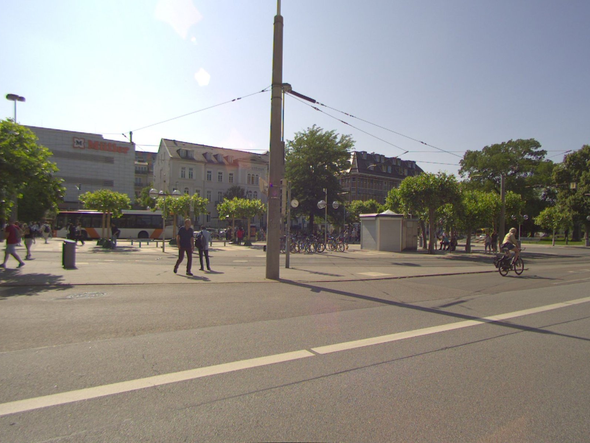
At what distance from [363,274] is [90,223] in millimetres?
34049

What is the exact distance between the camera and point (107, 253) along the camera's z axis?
1999 centimetres

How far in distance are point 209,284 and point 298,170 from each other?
3814 cm

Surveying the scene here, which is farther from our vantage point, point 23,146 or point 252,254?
point 252,254

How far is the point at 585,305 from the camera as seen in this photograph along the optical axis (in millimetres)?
7966

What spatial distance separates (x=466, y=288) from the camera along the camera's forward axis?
33.3 ft

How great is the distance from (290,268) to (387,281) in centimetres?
421

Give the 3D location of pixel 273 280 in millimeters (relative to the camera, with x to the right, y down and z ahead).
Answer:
(-658, 1730, 11028)

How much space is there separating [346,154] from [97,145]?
40.6 meters

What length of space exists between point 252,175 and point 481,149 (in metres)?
50.0

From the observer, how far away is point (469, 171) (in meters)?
76.1

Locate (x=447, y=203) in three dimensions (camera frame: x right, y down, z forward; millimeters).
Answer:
(12565, -1447, 30015)

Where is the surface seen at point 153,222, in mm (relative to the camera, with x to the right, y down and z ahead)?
(-15951, 49, 40998)

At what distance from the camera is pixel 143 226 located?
126 feet

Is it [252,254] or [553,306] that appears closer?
[553,306]

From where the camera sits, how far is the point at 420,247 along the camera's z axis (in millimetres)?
32384

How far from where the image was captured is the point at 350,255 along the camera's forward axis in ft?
73.8

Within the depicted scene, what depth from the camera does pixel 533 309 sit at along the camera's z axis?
24.7ft

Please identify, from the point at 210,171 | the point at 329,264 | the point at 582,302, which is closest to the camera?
the point at 582,302

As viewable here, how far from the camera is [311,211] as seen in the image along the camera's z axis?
48632 millimetres

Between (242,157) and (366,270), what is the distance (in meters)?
64.7

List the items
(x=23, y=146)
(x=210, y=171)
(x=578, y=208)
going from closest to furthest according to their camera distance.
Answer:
1. (x=23, y=146)
2. (x=578, y=208)
3. (x=210, y=171)
